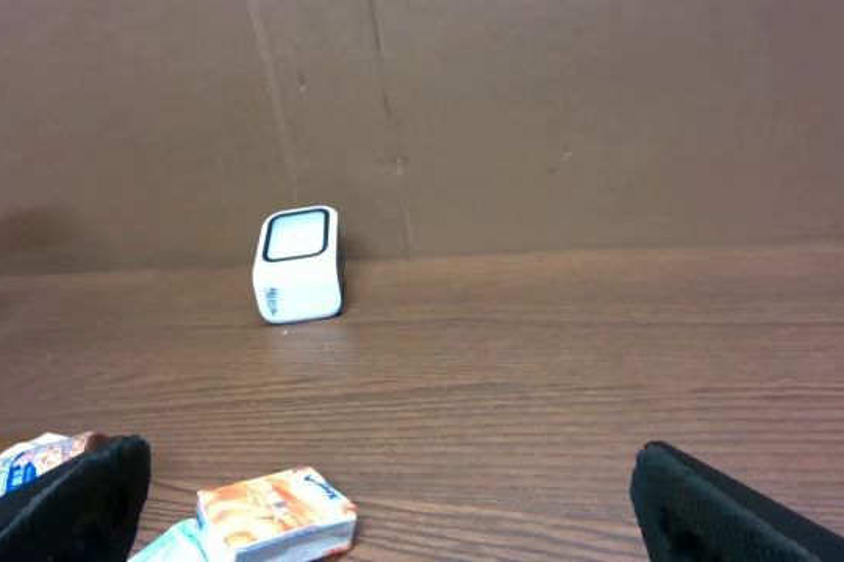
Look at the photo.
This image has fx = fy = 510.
1. Would a robot that picked up the scanner seen at (299, 264) and carried it to the orange box seen at (275, 515) need to move it farther from the camera or closer to the camera? Format: JSON
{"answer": "closer"}
2. Which way sideways should the orange box seen at (275, 515) move so that it sits halfway across the photo horizontally? Format: JSON
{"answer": "right"}
3. Does the scanner seen at (299, 264) lie to the right of the claw here? Format: JSON
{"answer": false}
4. To be placed on the scanner seen at (299, 264), does the orange box seen at (275, 515) have to go down or up in the frame? Format: JSON
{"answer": "up"}
